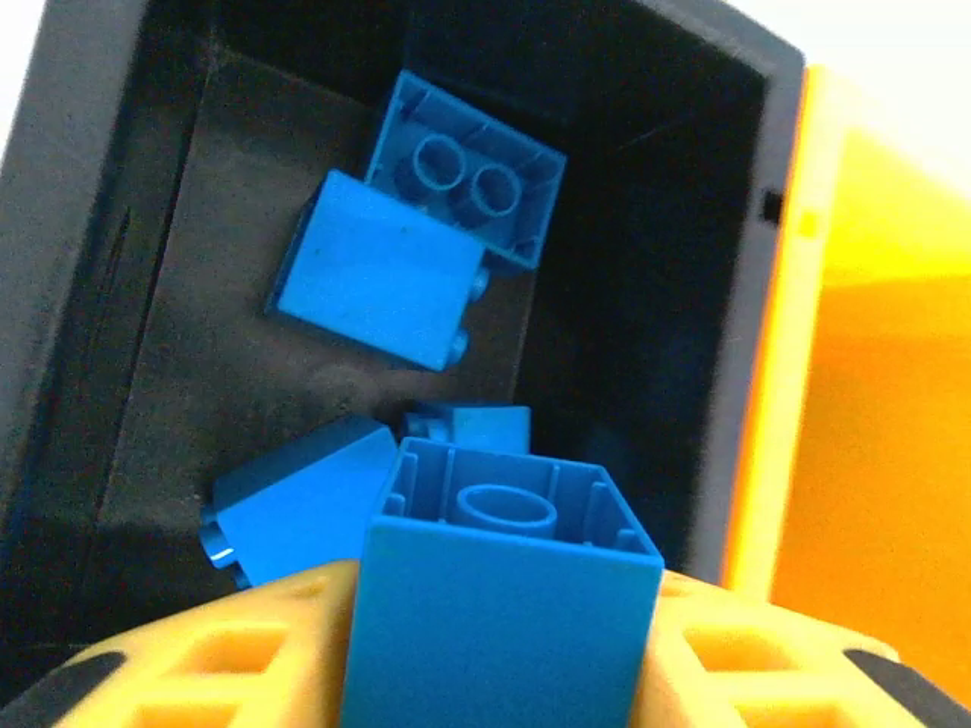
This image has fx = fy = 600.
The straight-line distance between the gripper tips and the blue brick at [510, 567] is 3.3 centimetres.
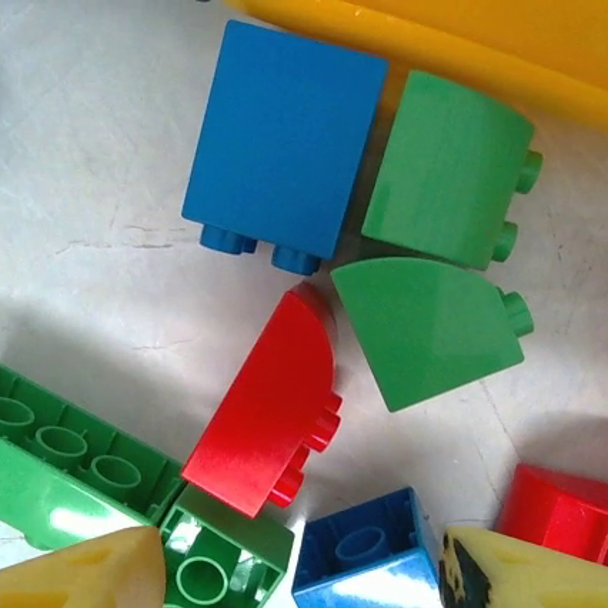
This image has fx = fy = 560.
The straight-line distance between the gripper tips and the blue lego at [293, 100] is 8.2 centimetres.
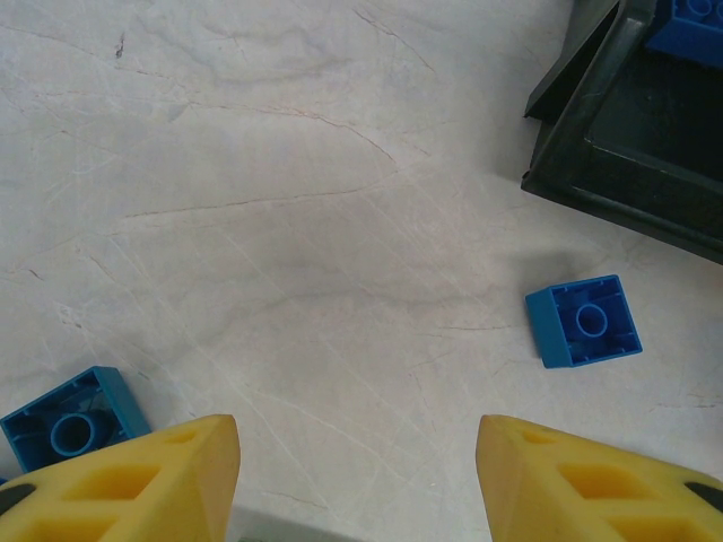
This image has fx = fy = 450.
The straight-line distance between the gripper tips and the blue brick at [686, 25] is 25.0 centimetres.
